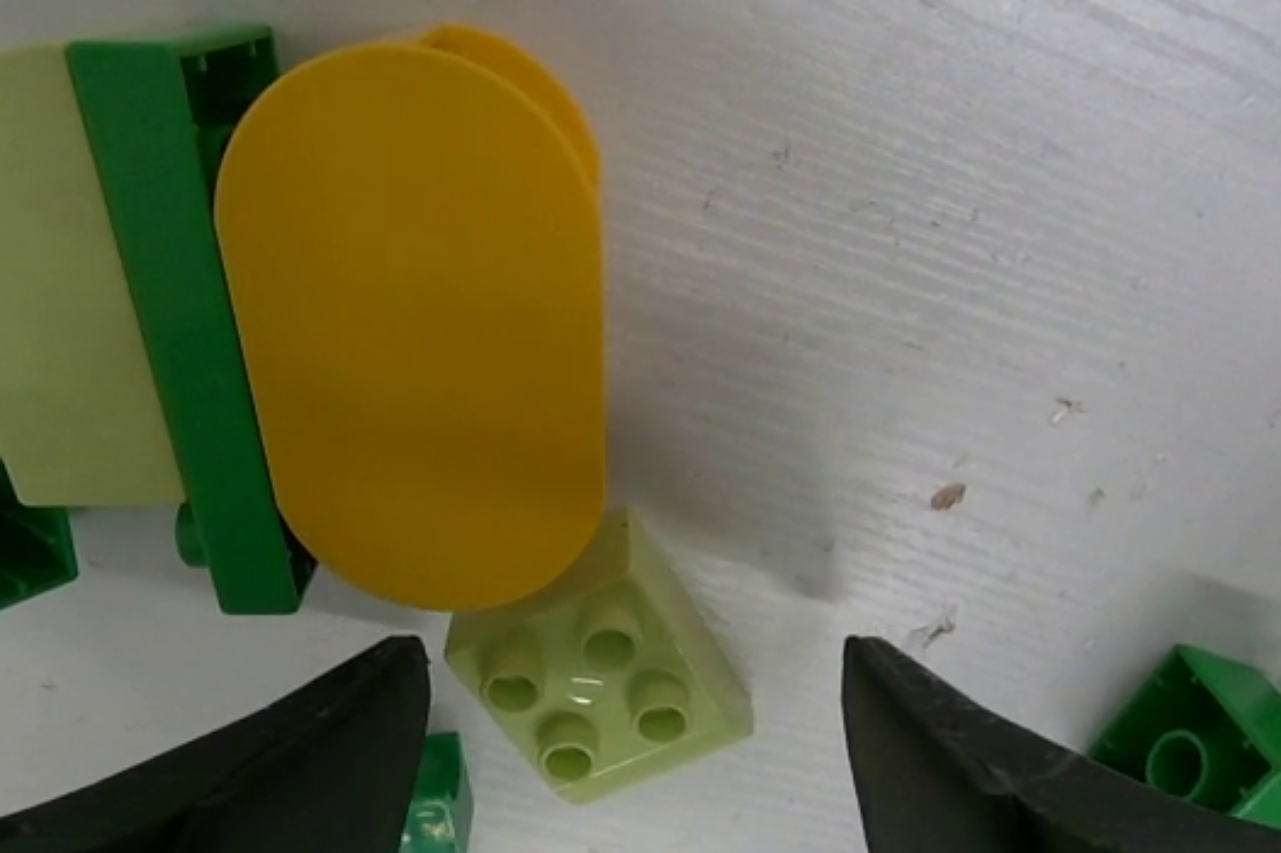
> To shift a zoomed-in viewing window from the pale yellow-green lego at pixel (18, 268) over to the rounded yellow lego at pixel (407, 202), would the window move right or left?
right
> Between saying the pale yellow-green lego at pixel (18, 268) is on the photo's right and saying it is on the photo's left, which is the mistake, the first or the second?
the first
